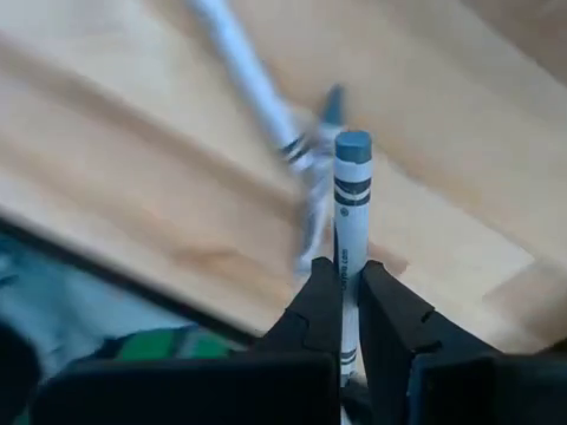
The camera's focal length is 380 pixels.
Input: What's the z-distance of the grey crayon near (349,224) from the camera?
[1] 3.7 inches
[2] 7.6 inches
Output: [1] 3.7 inches
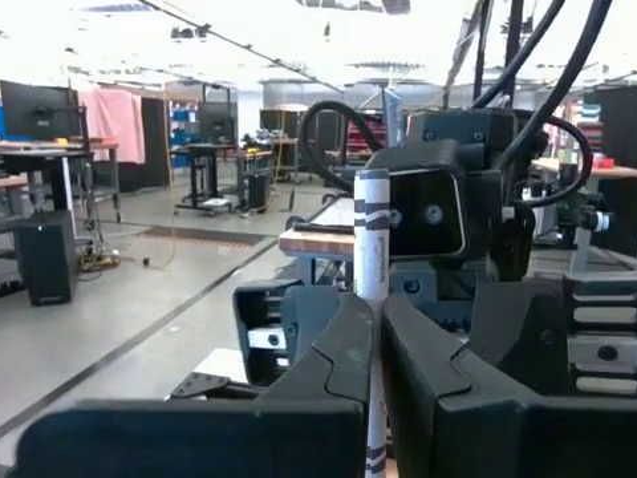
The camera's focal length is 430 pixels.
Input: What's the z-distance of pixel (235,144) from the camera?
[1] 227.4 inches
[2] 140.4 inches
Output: [1] 227.4 inches
